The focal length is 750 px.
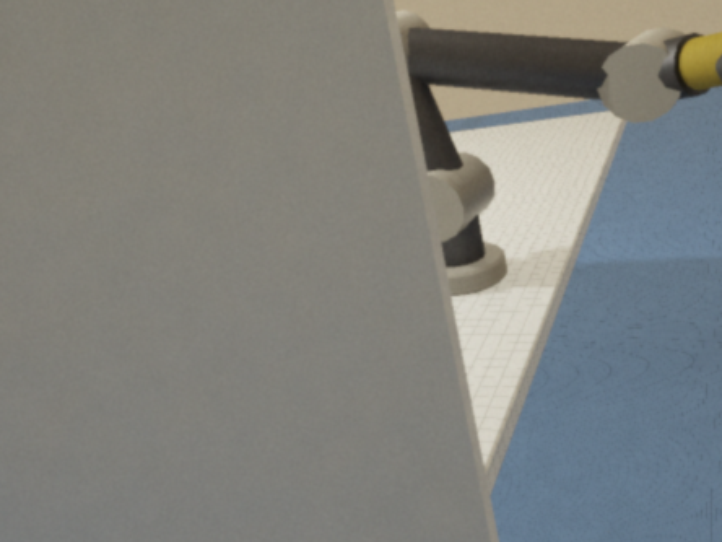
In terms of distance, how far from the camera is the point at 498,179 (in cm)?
160.4

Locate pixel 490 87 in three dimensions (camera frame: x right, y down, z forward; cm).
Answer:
(17.6, -25.1, 103.4)

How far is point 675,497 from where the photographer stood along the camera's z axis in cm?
163.2

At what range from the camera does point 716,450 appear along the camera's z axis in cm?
174.2

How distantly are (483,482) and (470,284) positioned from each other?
17.44 inches

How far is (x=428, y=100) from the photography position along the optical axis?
3.463ft

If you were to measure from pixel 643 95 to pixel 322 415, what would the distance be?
59.1cm

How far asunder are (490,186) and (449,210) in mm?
93

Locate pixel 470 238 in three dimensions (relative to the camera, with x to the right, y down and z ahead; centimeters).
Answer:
(15.8, -4.7, 110.1)

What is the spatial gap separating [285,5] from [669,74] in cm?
57.8

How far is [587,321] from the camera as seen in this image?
94.69 inches

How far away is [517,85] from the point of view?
1.021 meters

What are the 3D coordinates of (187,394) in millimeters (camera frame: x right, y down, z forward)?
(-180, 128, 775)

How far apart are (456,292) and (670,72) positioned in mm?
397

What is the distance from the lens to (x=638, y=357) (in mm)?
2157

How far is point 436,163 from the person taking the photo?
106.5 centimetres

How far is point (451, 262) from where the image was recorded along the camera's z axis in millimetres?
1113
